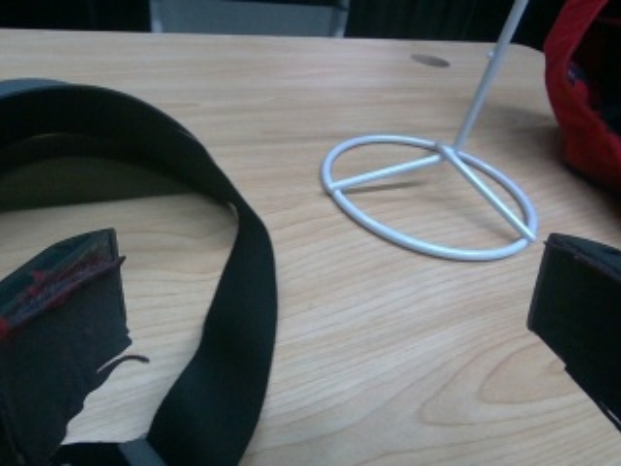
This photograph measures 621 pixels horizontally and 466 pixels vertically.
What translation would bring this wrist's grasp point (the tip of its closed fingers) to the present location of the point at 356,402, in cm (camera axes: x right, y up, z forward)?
(1.3, -5.5, 4.3)

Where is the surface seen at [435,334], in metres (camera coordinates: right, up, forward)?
(0.055, -0.045, 0.188)

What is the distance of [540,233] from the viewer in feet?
0.871

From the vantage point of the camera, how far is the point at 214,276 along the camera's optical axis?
0.194 metres

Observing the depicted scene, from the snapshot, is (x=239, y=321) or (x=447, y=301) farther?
(x=447, y=301)

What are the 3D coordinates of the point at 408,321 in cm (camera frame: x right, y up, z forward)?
(4.4, -4.0, 19.2)

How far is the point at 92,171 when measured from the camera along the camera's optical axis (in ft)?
0.793

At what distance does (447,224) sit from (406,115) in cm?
16.0

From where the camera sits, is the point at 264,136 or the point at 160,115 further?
the point at 264,136

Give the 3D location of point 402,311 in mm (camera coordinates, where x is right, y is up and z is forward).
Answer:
(42, -36, 196)

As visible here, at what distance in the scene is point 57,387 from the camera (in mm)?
64

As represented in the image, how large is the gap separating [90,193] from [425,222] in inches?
7.58

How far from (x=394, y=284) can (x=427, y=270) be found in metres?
0.024

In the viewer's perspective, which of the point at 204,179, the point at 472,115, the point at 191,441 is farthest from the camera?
the point at 472,115

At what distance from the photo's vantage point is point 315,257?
8.48 inches

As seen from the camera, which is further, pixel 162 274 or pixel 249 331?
pixel 162 274

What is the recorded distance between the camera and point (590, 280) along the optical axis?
0.255 feet

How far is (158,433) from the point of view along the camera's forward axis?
123 millimetres

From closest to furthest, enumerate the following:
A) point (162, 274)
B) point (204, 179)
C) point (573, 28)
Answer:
point (162, 274)
point (204, 179)
point (573, 28)

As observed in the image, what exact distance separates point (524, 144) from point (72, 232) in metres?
0.352

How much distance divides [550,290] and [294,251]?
141mm

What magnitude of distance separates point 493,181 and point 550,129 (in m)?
0.154

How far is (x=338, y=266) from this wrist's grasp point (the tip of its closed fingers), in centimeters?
9.9

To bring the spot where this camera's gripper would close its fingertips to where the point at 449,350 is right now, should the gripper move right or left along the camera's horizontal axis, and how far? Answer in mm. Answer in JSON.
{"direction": "right", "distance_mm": 56}

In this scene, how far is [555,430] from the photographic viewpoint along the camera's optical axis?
0.162m

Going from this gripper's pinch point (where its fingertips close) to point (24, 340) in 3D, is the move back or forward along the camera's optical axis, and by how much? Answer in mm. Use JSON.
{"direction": "back", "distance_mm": 57}

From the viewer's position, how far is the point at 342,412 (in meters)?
0.153
